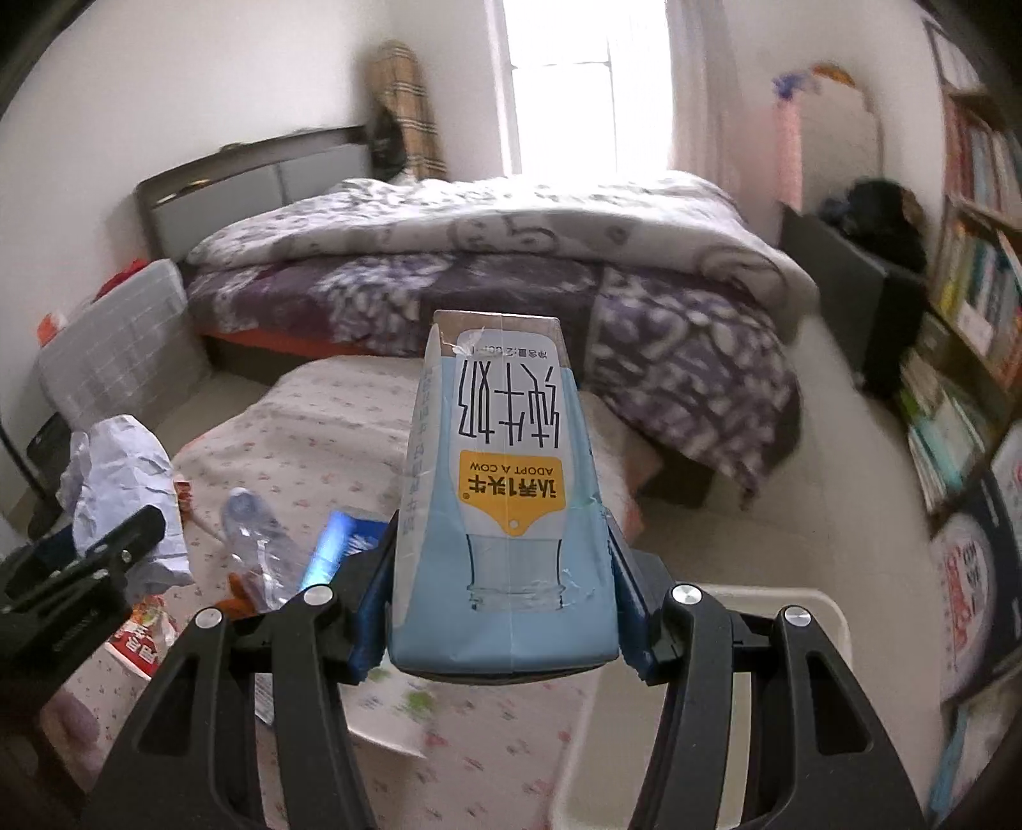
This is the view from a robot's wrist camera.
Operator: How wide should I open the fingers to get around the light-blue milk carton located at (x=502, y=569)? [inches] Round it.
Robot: approximately 2 in
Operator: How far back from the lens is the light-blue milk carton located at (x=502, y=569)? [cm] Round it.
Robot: approximately 8 cm
